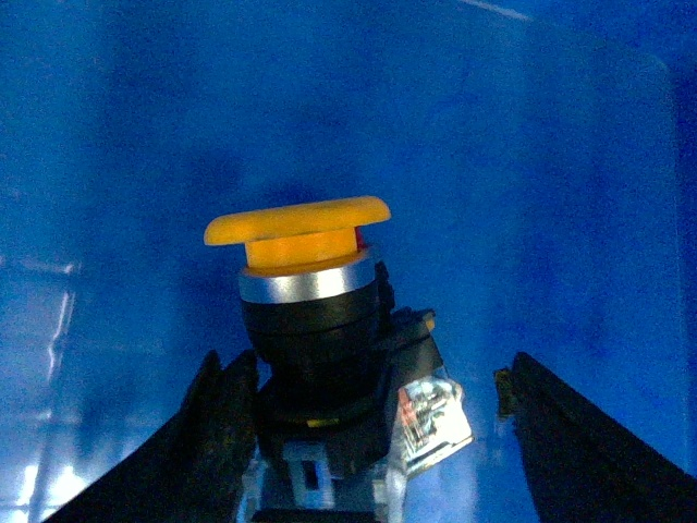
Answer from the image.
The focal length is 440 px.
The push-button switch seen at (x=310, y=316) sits 1 in from the gripper's fingertips.
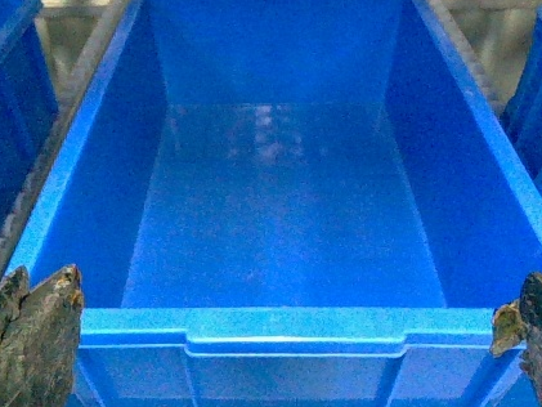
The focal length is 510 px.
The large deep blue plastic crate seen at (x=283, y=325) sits 8 in from the gripper's fingertips.
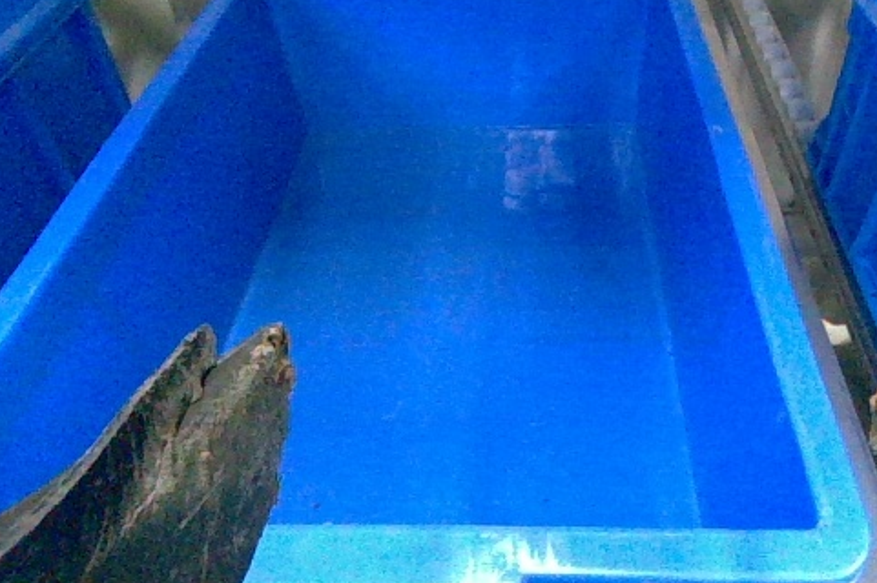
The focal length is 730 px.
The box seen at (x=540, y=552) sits 6 in from the gripper's fingertips.
